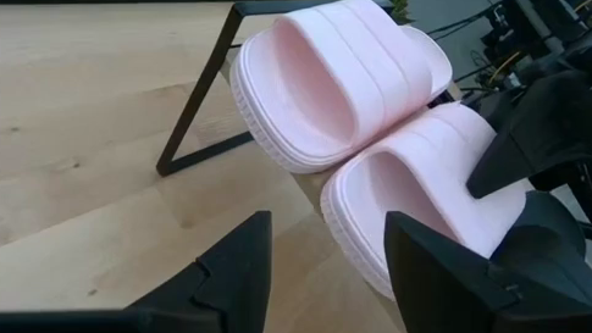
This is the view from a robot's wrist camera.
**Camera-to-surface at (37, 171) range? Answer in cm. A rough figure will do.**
30 centimeters

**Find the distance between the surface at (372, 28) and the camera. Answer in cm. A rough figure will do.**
26 centimeters

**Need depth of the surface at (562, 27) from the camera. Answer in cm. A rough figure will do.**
88 centimeters

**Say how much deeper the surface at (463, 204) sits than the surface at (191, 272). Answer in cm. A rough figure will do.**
16 centimeters

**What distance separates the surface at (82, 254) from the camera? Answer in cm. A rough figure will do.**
29 centimeters

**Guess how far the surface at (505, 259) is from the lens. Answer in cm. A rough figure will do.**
26 centimeters

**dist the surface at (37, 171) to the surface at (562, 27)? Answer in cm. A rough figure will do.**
104 centimeters

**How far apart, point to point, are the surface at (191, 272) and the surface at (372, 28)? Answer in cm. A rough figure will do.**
24 centimeters

